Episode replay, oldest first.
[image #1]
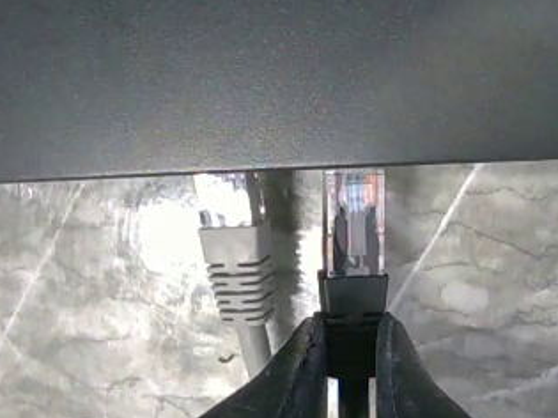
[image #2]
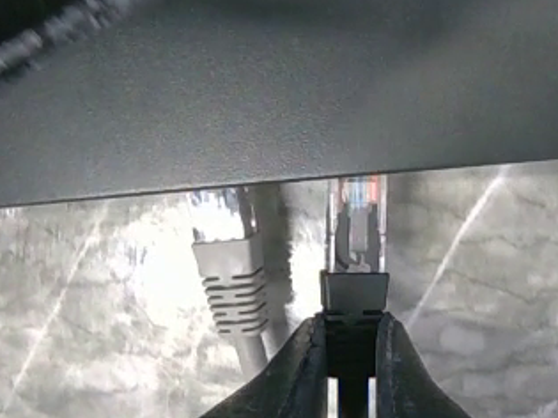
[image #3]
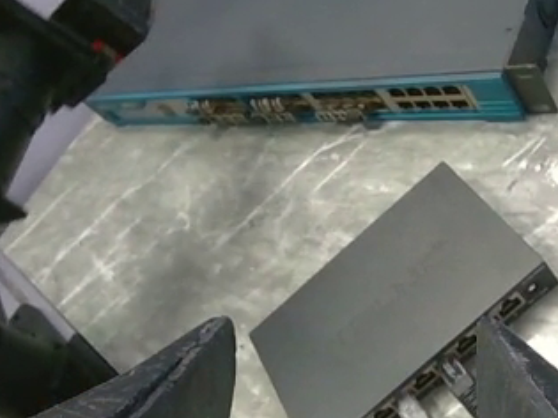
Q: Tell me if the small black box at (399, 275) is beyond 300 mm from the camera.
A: Yes
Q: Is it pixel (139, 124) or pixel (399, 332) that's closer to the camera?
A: Pixel (399, 332)
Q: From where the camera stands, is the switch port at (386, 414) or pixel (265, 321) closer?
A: The switch port at (386, 414)
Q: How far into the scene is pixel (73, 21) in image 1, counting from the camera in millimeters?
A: Roughly 138 mm
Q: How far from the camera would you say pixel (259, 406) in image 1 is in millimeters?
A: Roughly 97 mm
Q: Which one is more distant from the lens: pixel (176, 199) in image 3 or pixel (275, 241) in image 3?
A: Pixel (176, 199) in image 3
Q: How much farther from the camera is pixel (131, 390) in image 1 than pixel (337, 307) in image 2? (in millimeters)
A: 38 mm
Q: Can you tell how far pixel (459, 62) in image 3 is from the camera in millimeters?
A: Roughly 415 mm
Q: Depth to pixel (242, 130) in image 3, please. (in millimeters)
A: Roughly 594 mm
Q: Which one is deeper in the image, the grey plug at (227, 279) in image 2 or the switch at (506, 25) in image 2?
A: The grey plug
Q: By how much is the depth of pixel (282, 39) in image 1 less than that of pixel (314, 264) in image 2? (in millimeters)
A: 35 mm
